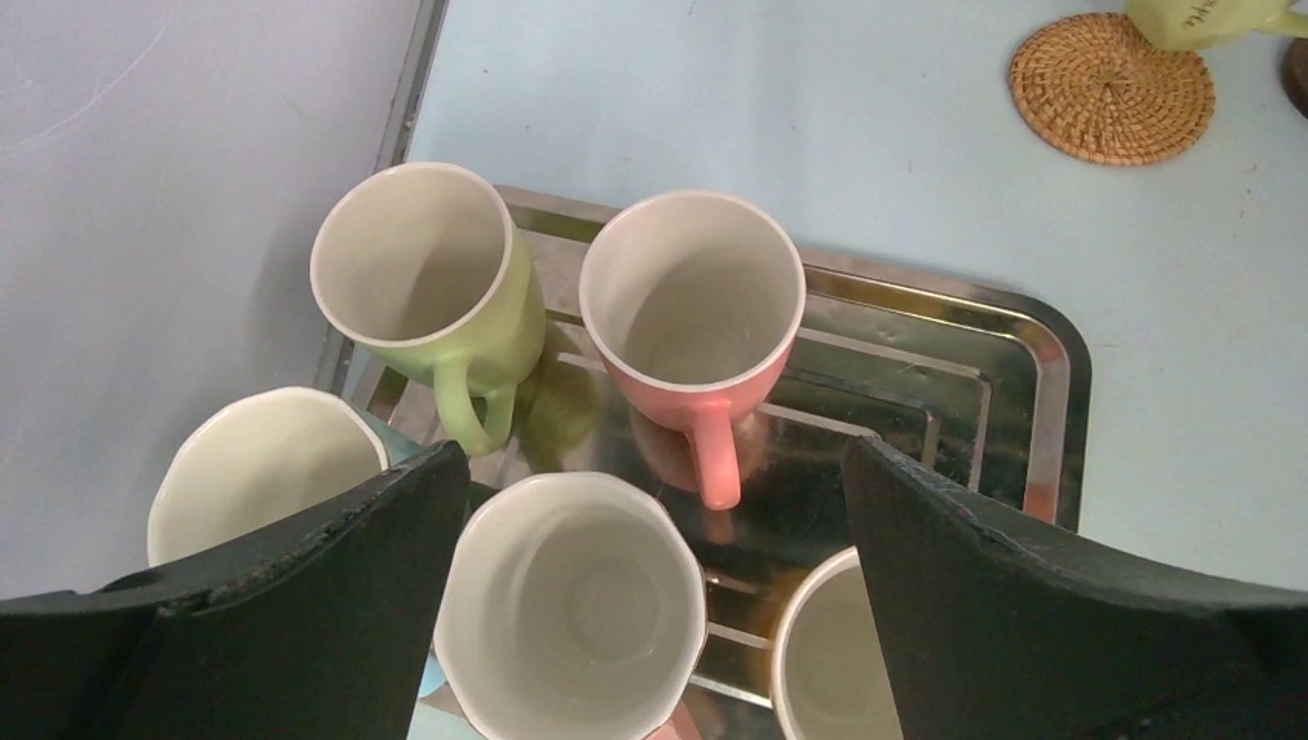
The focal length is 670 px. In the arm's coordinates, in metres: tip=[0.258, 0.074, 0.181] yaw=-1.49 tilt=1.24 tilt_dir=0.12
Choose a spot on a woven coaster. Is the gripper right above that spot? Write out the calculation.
Woven coaster: at (1114, 99)
Going straight down, the gripper lands at: (695, 546)
Error right in the picture ≈ 0.241 m
Error up in the picture ≈ 0.240 m
Picture right, in the arm's axes = (cos(yaw), sin(yaw)) = (cos(-1.49), sin(-1.49)) = (0.081, -0.997)
Picture up, in the arm's axes = (-sin(yaw), cos(yaw)) = (0.997, 0.081)
Move = error right * picture right + error up * picture up = 0.241 * (0.081, -0.997) + 0.240 * (0.997, 0.081) = (0.259, -0.221) m
Goal = tip + move = (0.258, 0.074) + (0.259, -0.221) = (0.517, -0.147) m
Length of the move = sqrt(0.259^2 + (-0.221)^2) = 0.340 m
Lined up (within 0.02 m)? 0.340 >= 0.02, so no
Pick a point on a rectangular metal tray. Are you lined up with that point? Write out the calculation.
Rectangular metal tray: at (938, 363)
Going straight down, the gripper lands at: (695, 546)
Error right in the picture ≈ 0.122 m
Error up in the picture ≈ 0.086 m
Picture right, in the arm's axes = (cos(yaw), sin(yaw)) = (cos(-1.49), sin(-1.49)) = (0.081, -0.997)
Picture up, in the arm's axes = (-sin(yaw), cos(yaw)) = (0.997, 0.081)
Move = error right * picture right + error up * picture up = 0.122 * (0.081, -0.997) + 0.086 * (0.997, 0.081) = (0.096, -0.115) m
Goal = tip + move = (0.258, 0.074) + (0.096, -0.115) = (0.354, -0.041) m
Length of the move = sqrt(0.096^2 + (-0.115)^2) = 0.150 m
Lined up (within 0.02 m)? 0.150 >= 0.02, so no
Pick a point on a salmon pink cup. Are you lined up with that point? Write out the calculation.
Salmon pink cup: at (693, 292)
Going straight down, the gripper lands at: (695, 546)
Error right in the picture ≈ 0.004 m
Error up in the picture ≈ 0.107 m
Picture right, in the arm's axes = (cos(yaw), sin(yaw)) = (cos(-1.49), sin(-1.49)) = (0.081, -0.997)
Picture up, in the arm's axes = (-sin(yaw), cos(yaw)) = (0.997, 0.081)
Move = error right * picture right + error up * picture up = 0.004 * (0.081, -0.997) + 0.107 * (0.997, 0.081) = (0.107, 0.005) m
Goal = tip + move = (0.258, 0.074) + (0.107, 0.005) = (0.365, 0.079) m
Length of the move = sqrt(0.107^2 + 0.005^2) = 0.107 m
Lined up (within 0.02 m)? 0.107 >= 0.02, so no
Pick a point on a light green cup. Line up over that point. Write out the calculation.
Light green cup: at (420, 262)
Going straight down, the gripper lands at: (695, 546)
Error right in the picture ≈ -0.121 m
Error up in the picture ≈ 0.121 m
Picture right, in the arm's axes = (cos(yaw), sin(yaw)) = (cos(-1.49), sin(-1.49)) = (0.081, -0.997)
Picture up, in the arm's axes = (-sin(yaw), cos(yaw)) = (0.997, 0.081)
Move = error right * picture right + error up * picture up = -0.121 * (0.081, -0.997) + 0.121 * (0.997, 0.081) = (0.111, 0.130) m
Goal = tip + move = (0.258, 0.074) + (0.111, 0.130) = (0.369, 0.204) m
Length of the move = sqrt(0.111^2 + 0.130^2) = 0.171 m
Lined up already (within 0.02 m)? 0.171 >= 0.02, so no
